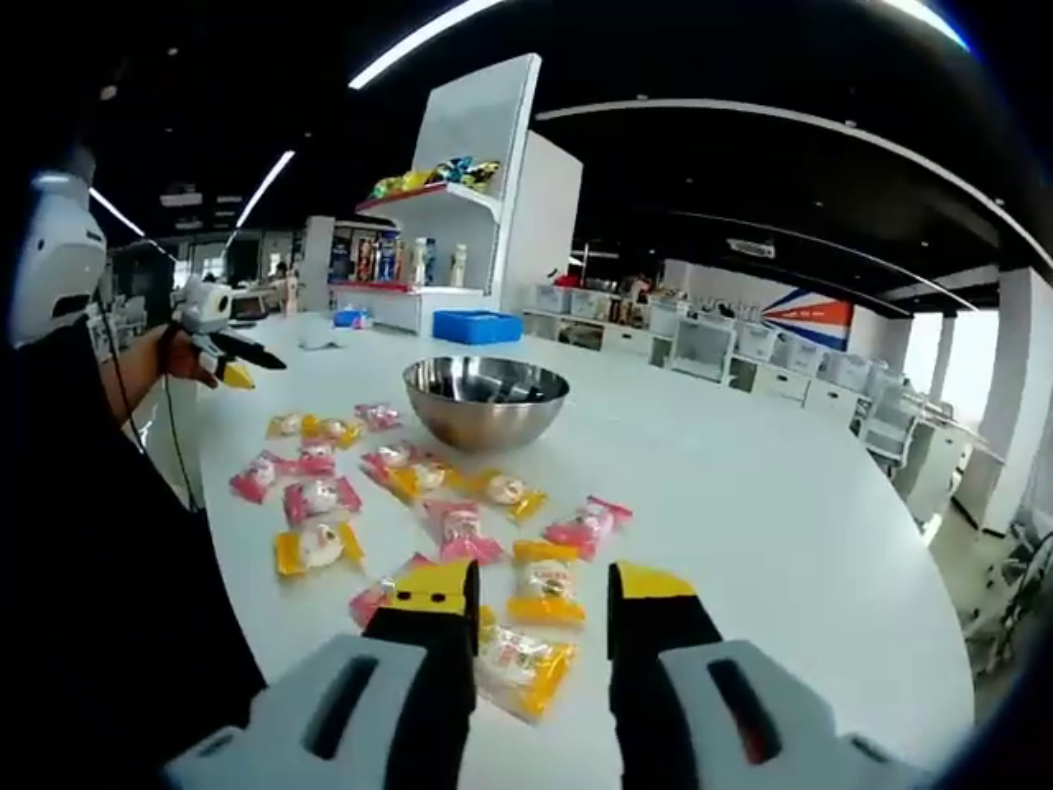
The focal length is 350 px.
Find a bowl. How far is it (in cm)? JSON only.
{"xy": [481, 404], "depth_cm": 32.6}
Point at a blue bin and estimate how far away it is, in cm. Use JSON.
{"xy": [477, 328], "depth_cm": 106.3}
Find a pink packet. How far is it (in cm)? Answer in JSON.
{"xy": [598, 517], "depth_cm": 29.8}
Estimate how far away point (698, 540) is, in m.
0.290
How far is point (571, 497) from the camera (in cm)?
34.9
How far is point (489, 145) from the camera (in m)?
1.186
